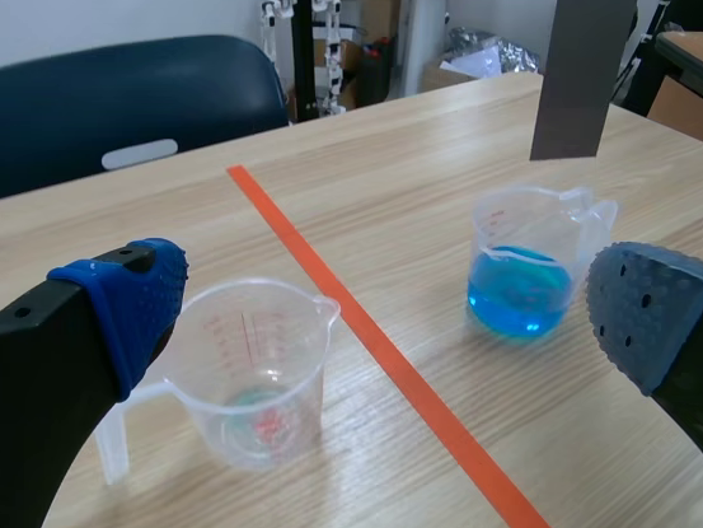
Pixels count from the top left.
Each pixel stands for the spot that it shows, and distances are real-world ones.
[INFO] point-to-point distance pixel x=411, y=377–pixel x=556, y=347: 11.7 cm
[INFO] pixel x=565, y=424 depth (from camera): 33.1 cm
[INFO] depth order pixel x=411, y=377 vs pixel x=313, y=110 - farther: pixel x=313, y=110
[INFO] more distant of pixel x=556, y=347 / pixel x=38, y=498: pixel x=556, y=347
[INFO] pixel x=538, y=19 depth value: 251.7 cm
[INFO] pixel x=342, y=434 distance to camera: 31.9 cm
